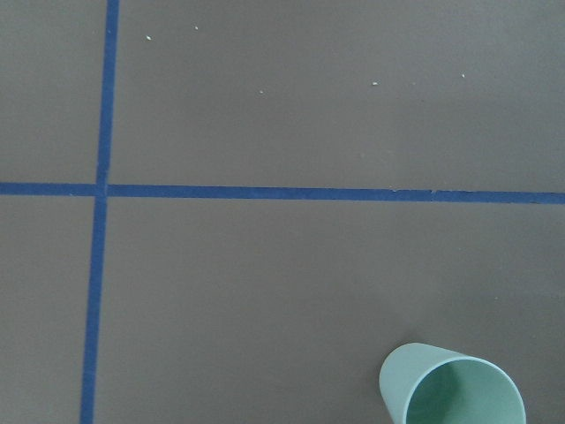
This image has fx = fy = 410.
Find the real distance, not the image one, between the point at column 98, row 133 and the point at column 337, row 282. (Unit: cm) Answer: Around 22.5 centimeters.
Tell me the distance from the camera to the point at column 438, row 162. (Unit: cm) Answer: Around 34.0 centimeters.
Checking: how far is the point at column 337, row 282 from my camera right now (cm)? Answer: Around 32.9 centimeters.
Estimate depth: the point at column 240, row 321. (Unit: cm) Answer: Around 32.3 centimeters.
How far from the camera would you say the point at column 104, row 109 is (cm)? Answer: Around 32.9 centimeters.
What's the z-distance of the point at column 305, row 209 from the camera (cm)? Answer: Around 33.2 centimeters.
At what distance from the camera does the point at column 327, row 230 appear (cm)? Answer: Around 33.2 centimeters.
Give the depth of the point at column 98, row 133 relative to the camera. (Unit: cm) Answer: Around 32.8 centimeters.
